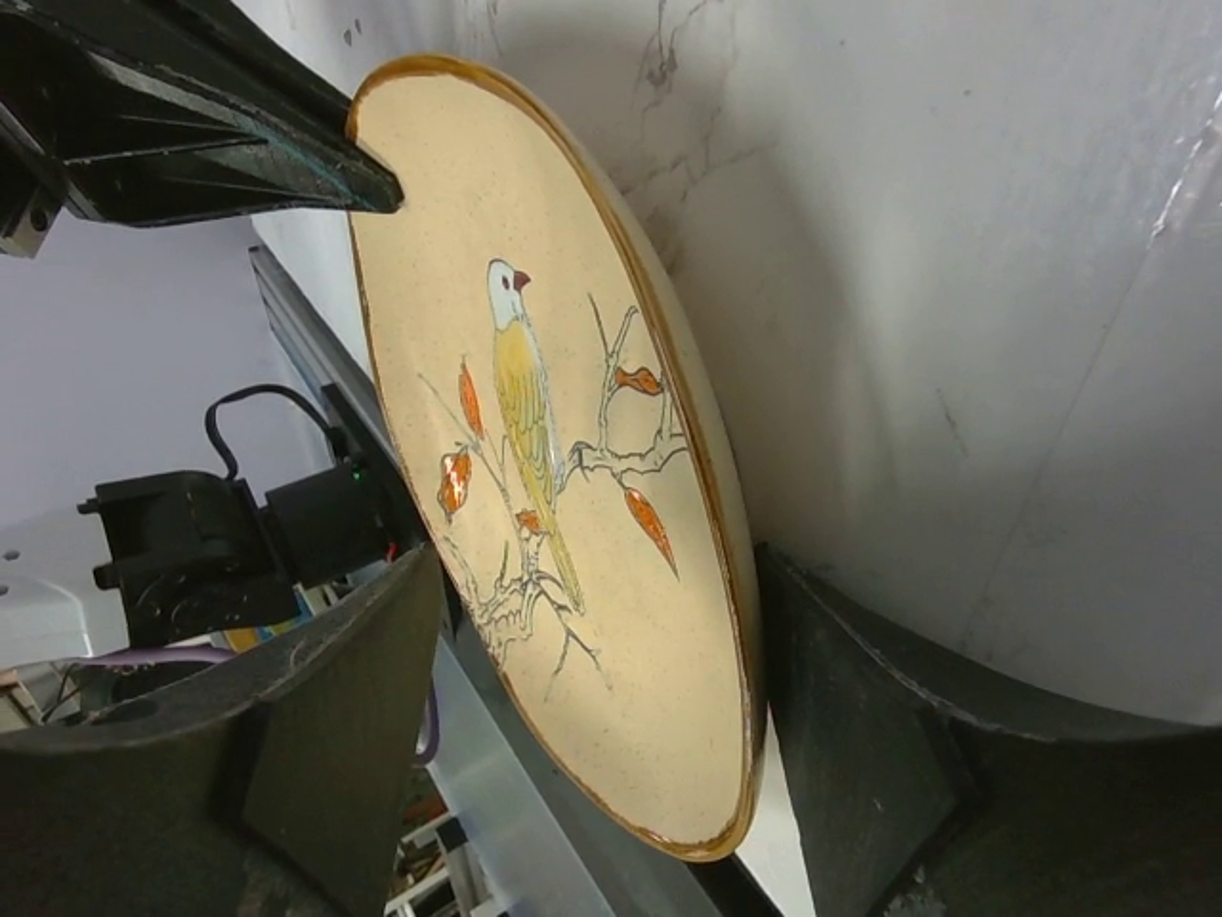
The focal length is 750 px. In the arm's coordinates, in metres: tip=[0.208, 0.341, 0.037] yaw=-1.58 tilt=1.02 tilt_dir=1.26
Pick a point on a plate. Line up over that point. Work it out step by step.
Plate: pixel (554, 419)
Going straight down, the gripper lands at: (667, 533)
Offset right in the image ≈ -0.047 m
Offset up in the image ≈ 0.004 m
Image right, in the arm's axes = (cos(yaw), sin(yaw)) = (cos(-1.58), sin(-1.58)) = (-0.009, -1.000)
Image up, in the arm's axes = (-sin(yaw), cos(yaw)) = (1.000, -0.009)
Move = offset right · image right + offset up · image up = -0.047 · (-0.009, -1.000) + 0.004 · (1.000, -0.009) = (0.004, 0.047) m
Goal = tip + move = (0.208, 0.341) + (0.004, 0.047) = (0.212, 0.388) m
Distance to move = √(0.004² + 0.047²) = 0.047 m
Lined up already (within 0.02 m)? 0.047 ≥ 0.02, so no
